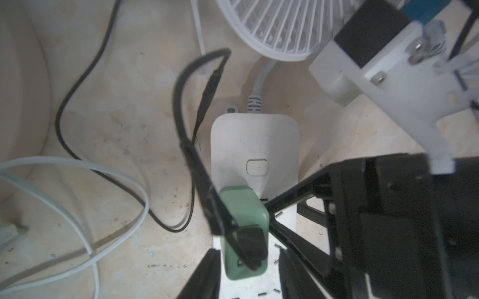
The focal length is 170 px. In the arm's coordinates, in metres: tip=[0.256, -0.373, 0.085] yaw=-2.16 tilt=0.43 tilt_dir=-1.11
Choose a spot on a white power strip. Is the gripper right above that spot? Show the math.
White power strip: at (255, 139)
Where the gripper would land: (241, 246)
Offset right in the image: about 0.018 m
Offset up in the image: about 0.055 m
Image right, in the arm's axes = (cos(yaw), sin(yaw)) = (cos(-2.16), sin(-2.16)) = (-0.556, -0.831)
Image up, in the arm's axes = (-sin(yaw), cos(yaw)) = (0.831, -0.556)
Move = offset right * image right + offset up * image up = 0.018 * (-0.556, -0.831) + 0.055 * (0.831, -0.556) = (0.036, -0.046) m
Goal = tip + move = (0.256, -0.373) + (0.036, -0.046) = (0.292, -0.419) m
Length of the move = sqrt(0.036^2 + (-0.046)^2) = 0.058 m
Lined up (within 0.02 m)? 0.058 >= 0.02, so no
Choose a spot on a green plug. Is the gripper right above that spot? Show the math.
Green plug: at (244, 220)
Where the gripper would land: (241, 246)
Offset right in the image: about 0.001 m
Offset up in the image: about 0.017 m
Image right, in the arm's axes = (cos(yaw), sin(yaw)) = (cos(-2.16), sin(-2.16)) = (-0.556, -0.831)
Image up, in the arm's axes = (-sin(yaw), cos(yaw)) = (0.831, -0.556)
Move = offset right * image right + offset up * image up = 0.001 * (-0.556, -0.831) + 0.017 * (0.831, -0.556) = (0.014, -0.010) m
Goal = tip + move = (0.256, -0.373) + (0.014, -0.010) = (0.270, -0.383) m
Length of the move = sqrt(0.014^2 + (-0.010)^2) = 0.017 m
Lined up (within 0.02 m)? 0.017 < 0.02, so yes
